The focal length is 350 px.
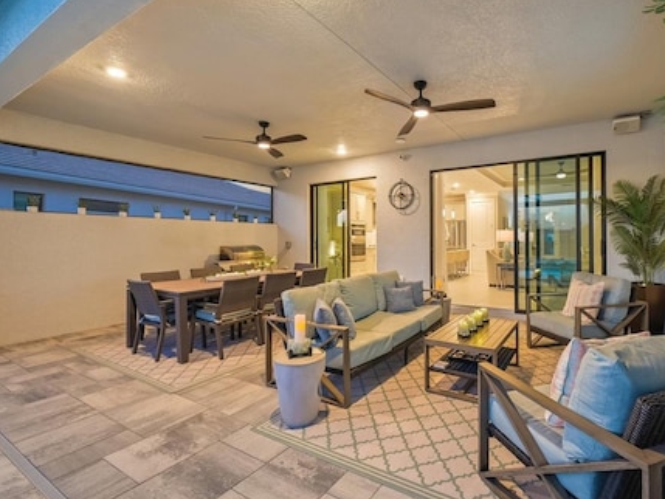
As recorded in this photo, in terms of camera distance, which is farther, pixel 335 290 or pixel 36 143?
pixel 36 143

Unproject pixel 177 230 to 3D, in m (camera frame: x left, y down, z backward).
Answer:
(2.51, -0.36, -6.60)

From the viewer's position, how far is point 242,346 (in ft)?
15.3

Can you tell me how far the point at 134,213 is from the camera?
20.4 feet

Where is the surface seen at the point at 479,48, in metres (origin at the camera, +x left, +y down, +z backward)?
(-1.26, -1.70, -2.74)

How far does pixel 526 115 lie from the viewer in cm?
422

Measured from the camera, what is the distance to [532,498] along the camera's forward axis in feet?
5.55

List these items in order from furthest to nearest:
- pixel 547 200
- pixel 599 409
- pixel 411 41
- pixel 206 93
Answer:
pixel 547 200, pixel 206 93, pixel 411 41, pixel 599 409

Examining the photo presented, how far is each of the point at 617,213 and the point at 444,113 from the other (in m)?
2.68

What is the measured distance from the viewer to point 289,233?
8206mm

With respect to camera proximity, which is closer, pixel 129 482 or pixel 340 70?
pixel 129 482

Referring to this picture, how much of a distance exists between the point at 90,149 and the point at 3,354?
2786mm

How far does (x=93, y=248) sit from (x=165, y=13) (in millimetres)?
4173

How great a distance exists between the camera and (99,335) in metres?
5.50

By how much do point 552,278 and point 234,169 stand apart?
244 inches

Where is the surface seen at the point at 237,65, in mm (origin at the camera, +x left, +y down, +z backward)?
(813, -1705, -3401)

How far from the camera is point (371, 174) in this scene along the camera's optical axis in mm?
6740

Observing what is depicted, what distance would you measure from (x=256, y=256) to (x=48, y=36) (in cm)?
505

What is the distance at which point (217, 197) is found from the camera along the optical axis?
7732 millimetres

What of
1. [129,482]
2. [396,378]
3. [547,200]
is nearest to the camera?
[129,482]

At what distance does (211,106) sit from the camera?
14.8 feet

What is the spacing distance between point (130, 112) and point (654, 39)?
5661 millimetres

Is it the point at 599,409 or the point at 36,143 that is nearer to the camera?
the point at 599,409
